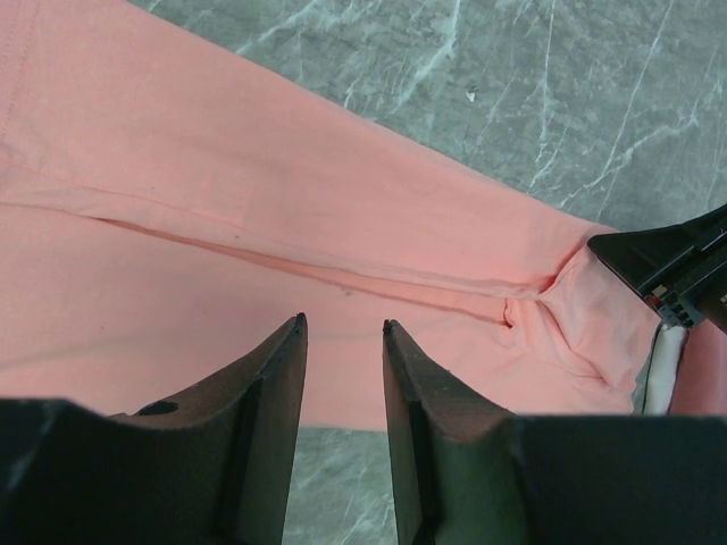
**Between the surface at column 511, row 368 and the surface at column 88, row 320, which is further from where the shot was taken?**
The surface at column 511, row 368.

**depth of the surface at column 386, row 55**
31.2 cm.

**please estimate depth for the surface at column 326, row 520**
35.0 cm.

**need distance the surface at column 511, row 368 to the surface at column 386, row 55**
30.2 cm.

**Estimate, in the real 3D scene, the distance from the surface at column 88, row 320 to the surface at column 210, row 323.**
6.7 cm.

**How far does the surface at column 132, row 120 lie from the point of view of this shot?**
24.1 cm.

